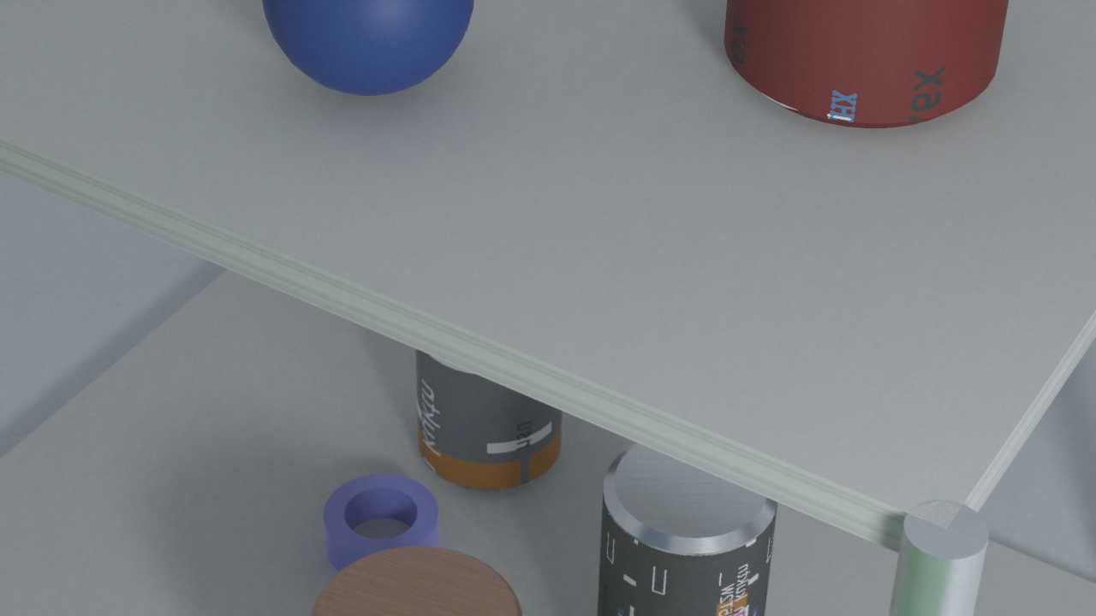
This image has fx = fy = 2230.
Pixel <341, 144> and pixel <424, 389> differ in depth, and the closer of them is pixel <341, 144>.
The camera is separated from pixel <130, 252> by 1.167 metres.
From where the picture was taken, pixel <557, 426> is about 1.010 metres away.
Pixel <667, 583> appears at a camera distance of 0.831 metres.
